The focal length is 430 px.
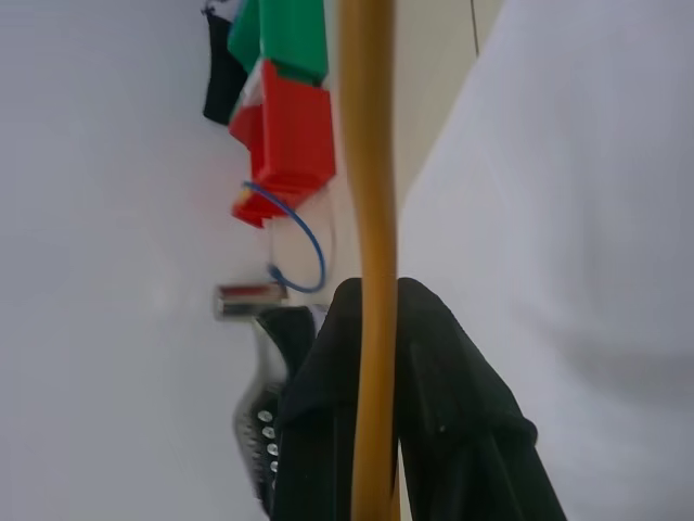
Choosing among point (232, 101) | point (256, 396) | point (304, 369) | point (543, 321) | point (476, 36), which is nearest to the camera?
point (304, 369)

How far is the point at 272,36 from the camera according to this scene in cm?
43.3

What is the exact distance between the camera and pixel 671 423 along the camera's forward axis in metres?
0.16

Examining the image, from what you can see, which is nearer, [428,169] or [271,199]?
[428,169]

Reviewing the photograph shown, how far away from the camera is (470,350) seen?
0.07 metres

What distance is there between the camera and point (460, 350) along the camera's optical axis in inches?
2.52

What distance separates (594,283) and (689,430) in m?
0.06

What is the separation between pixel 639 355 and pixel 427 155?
185 mm

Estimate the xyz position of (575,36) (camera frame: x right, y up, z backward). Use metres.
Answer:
(0.110, 0.108, -0.201)

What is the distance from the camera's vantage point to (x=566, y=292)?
0.20 m

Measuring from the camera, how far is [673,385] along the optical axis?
15.9 cm

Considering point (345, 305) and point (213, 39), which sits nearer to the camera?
point (345, 305)

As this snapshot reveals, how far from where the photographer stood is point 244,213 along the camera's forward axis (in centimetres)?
50.1

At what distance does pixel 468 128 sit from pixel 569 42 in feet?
0.24

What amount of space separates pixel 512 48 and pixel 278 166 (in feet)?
0.75

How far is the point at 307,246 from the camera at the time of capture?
48.9 cm

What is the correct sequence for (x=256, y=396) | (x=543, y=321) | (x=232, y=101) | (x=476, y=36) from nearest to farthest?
(x=543, y=321)
(x=476, y=36)
(x=256, y=396)
(x=232, y=101)

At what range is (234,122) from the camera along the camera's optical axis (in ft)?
1.67

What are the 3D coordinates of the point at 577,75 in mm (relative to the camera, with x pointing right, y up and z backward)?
(110, 89, -199)

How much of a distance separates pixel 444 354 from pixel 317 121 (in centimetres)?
40.9

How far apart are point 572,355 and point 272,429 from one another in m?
0.31

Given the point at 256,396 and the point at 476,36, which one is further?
the point at 256,396

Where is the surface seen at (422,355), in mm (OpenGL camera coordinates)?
(11, -14, -63)
